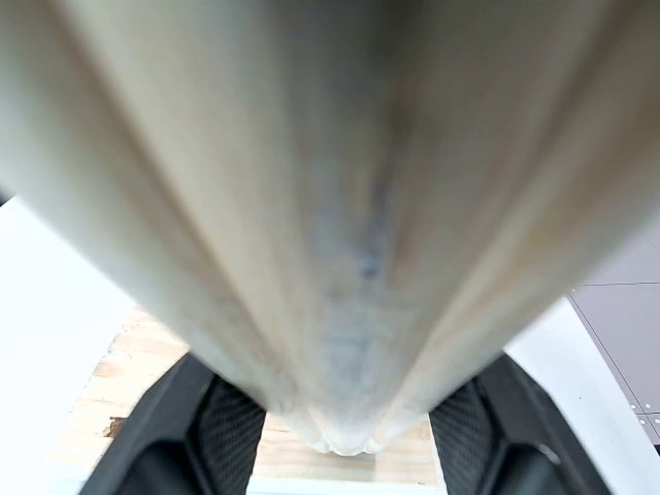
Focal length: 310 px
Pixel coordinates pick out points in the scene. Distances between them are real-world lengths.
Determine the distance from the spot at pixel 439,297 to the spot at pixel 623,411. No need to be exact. Roughly 27 centimetres in a straight line.
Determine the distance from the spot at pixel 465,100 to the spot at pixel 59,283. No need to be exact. Roughly 39 centimetres in a straight line.
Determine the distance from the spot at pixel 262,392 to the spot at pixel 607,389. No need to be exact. Roughly 28 centimetres in a straight line.
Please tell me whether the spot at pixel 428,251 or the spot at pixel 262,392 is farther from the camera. The spot at pixel 262,392 is further away.
